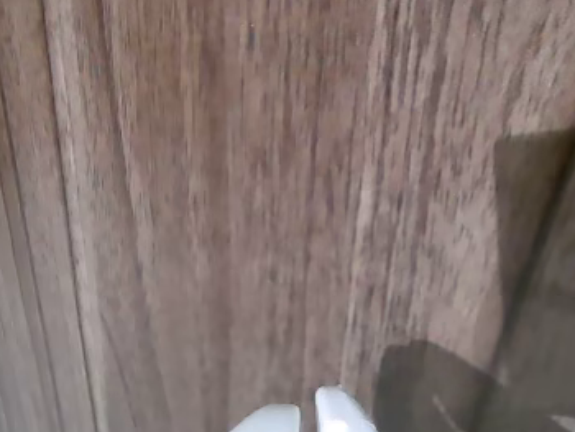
Seen from the camera, the spot at pixel column 383, row 390 lies at a depth of 14.6 centimetres.
The spot at pixel column 245, row 332 appears at a camera distance of 16.6 centimetres.
The spot at pixel column 278, row 94 has a depth from the camera of 13.1 centimetres.
The image puts the spot at pixel column 258, row 319 at a depth of 16.1 centimetres.
